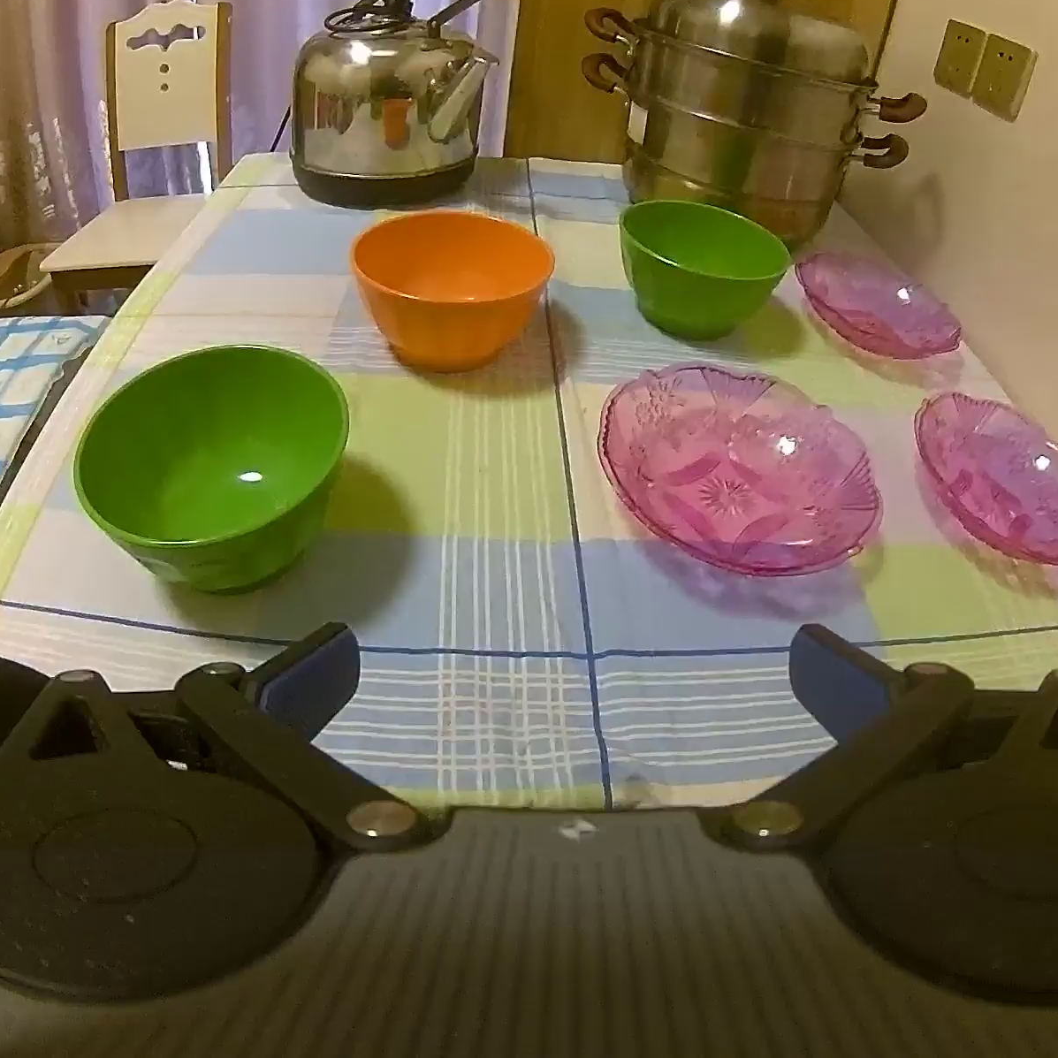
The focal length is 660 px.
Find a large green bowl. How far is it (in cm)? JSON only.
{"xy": [211, 461], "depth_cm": 35.3}
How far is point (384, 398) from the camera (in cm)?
44.8
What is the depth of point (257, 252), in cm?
57.1
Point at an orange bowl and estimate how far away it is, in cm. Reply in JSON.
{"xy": [447, 282], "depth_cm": 52.1}
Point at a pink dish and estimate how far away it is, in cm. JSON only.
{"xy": [726, 465], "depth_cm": 44.0}
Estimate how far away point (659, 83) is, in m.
0.601
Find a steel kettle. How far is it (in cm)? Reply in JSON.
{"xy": [388, 90], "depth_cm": 58.0}
